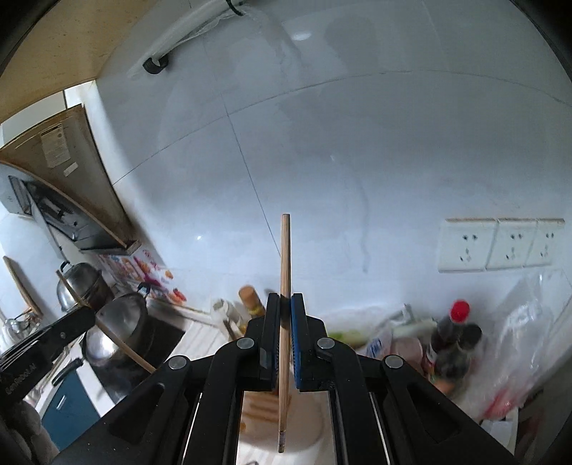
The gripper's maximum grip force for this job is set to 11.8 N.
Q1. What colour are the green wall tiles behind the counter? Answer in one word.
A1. White

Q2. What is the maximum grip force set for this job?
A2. The maximum grip force is set to 11.8 N.

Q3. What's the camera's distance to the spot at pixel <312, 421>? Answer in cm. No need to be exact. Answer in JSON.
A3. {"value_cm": 28}

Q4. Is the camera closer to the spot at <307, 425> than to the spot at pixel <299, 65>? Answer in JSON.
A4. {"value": false}

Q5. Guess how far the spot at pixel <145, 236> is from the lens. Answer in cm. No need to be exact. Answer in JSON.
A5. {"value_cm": 54}

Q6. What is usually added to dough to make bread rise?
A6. Yeast

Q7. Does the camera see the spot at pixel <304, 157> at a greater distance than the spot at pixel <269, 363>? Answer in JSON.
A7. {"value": true}

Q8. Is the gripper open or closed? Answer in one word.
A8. Closed

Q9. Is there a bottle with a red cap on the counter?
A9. Yes, on the right side.

